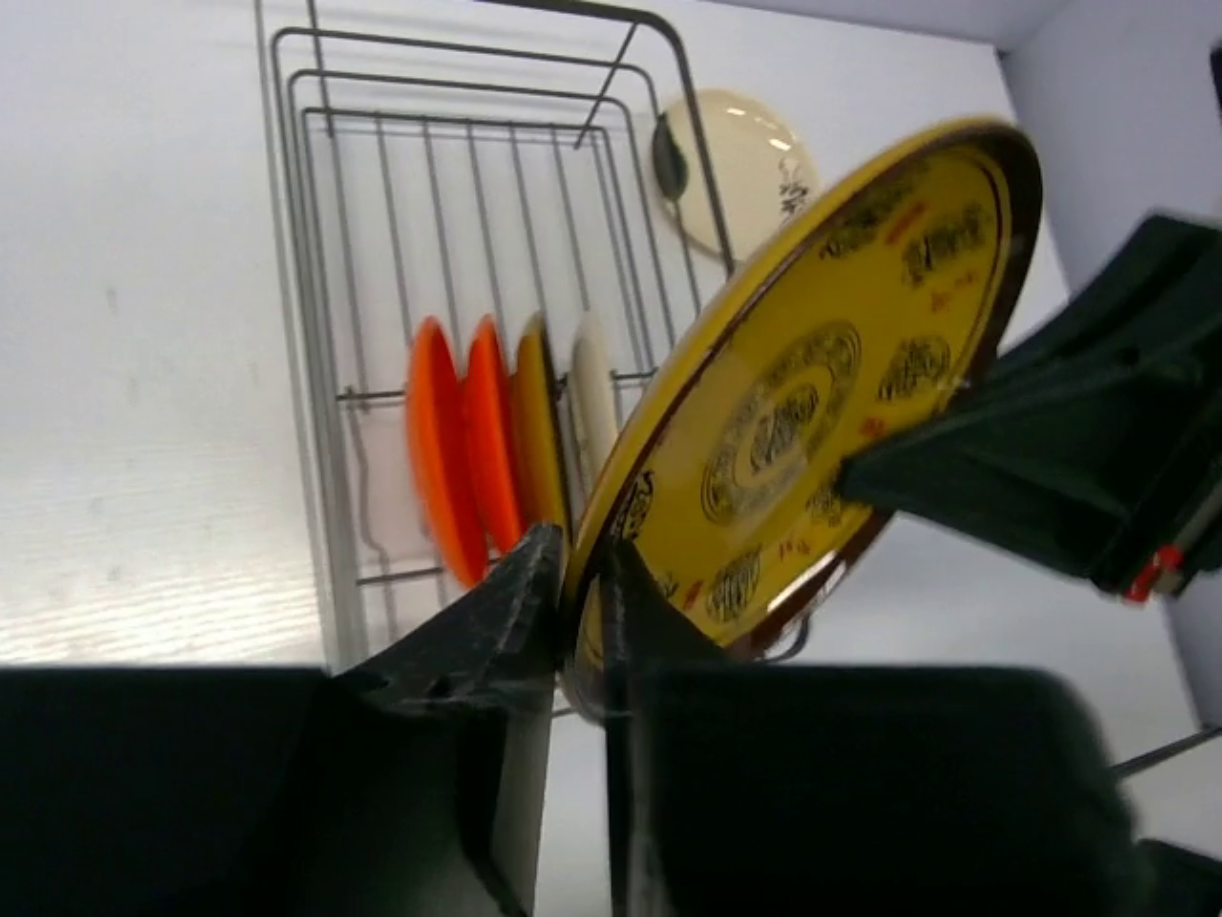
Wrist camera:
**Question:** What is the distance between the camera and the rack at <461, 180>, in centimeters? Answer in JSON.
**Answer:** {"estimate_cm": 51.8}

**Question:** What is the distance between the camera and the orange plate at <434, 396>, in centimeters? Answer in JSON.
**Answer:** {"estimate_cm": 33.8}

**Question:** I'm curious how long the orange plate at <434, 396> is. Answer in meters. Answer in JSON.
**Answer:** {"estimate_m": 0.122}

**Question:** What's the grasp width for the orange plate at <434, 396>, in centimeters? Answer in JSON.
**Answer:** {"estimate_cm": 2.4}

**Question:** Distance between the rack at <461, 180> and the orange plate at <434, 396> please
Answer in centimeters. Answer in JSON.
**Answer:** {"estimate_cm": 24.6}

